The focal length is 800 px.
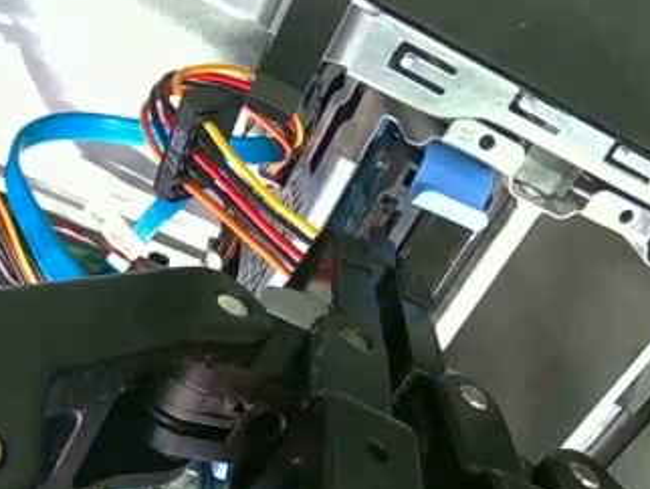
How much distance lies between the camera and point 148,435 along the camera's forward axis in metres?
0.107

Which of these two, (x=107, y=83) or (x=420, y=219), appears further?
(x=107, y=83)

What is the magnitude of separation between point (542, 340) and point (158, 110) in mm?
141

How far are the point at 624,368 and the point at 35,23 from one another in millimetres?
237

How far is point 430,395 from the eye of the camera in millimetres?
124

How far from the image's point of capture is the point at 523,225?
176mm

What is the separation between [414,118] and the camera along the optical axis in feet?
0.553

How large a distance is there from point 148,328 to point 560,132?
0.304ft

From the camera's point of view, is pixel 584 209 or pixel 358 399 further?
pixel 584 209

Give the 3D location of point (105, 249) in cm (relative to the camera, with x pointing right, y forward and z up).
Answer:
(-7.6, 28.0, -0.2)

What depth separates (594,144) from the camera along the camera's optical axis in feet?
0.507

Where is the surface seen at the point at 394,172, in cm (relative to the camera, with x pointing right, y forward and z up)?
(1.5, 17.3, 1.5)

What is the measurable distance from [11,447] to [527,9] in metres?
0.110

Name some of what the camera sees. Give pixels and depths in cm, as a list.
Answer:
- blue carrier (449, 176): 16.7 cm

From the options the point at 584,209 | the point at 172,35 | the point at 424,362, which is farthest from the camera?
the point at 172,35

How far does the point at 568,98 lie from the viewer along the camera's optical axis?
0.146 m

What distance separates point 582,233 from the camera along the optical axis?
0.858 ft

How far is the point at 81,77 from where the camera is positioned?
31.1 cm
